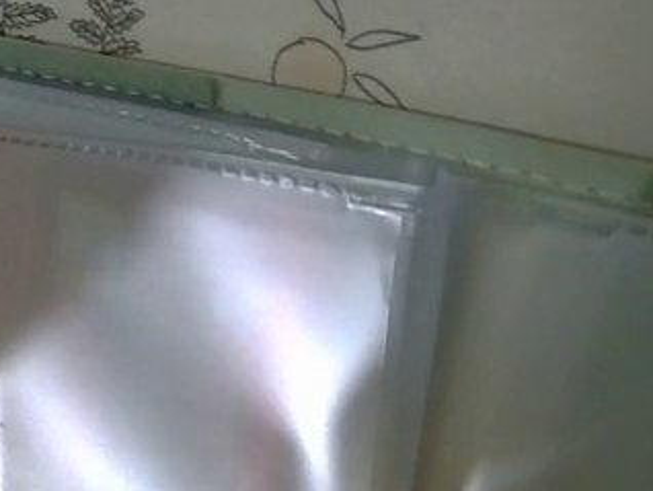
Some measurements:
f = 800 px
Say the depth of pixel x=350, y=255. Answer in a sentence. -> It's 84 mm away.
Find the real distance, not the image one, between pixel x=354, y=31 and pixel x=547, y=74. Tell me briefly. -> Looks like 19 mm.
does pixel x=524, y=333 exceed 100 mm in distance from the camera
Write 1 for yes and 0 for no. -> 0
